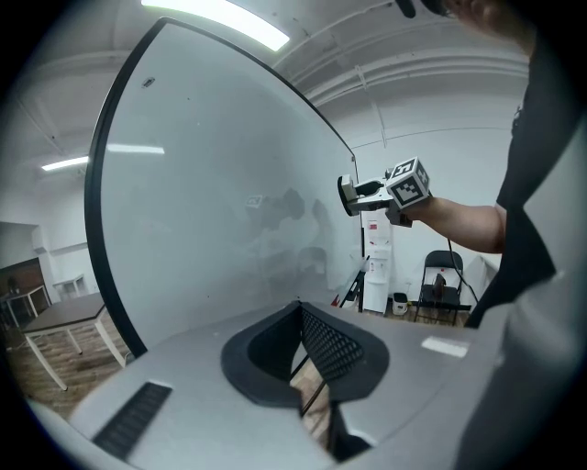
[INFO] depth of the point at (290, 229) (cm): 32.3
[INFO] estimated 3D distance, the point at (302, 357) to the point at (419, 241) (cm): 178.3
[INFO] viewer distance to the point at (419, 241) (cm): 133.2
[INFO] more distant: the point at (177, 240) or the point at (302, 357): point at (302, 357)
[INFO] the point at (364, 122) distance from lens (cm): 147.7
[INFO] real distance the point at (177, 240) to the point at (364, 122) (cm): 231.0
